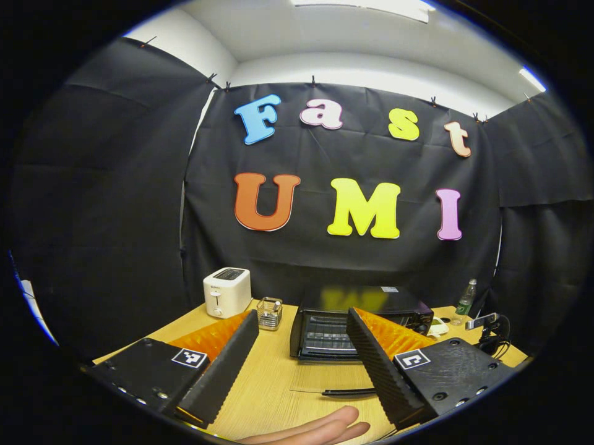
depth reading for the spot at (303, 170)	82.6 cm
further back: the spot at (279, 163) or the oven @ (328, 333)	the spot at (279, 163)
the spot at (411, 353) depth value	6.1 cm
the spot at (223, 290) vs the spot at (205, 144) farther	the spot at (205, 144)
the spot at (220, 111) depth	87.8 cm
